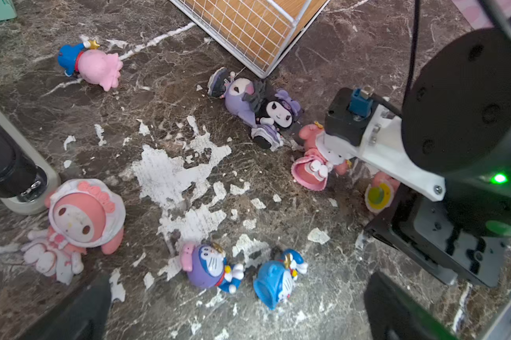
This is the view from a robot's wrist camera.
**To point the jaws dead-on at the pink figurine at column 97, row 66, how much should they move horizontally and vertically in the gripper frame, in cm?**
12.2 cm left, then 3.5 cm up.

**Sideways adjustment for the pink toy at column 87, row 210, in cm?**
10.1 cm left.

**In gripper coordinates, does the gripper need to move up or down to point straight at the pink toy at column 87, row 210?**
Down.

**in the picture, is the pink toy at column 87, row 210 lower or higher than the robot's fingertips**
Higher.

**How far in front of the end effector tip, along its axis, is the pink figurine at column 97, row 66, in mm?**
171 mm.

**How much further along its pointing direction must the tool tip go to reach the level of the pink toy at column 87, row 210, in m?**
0.076 m.

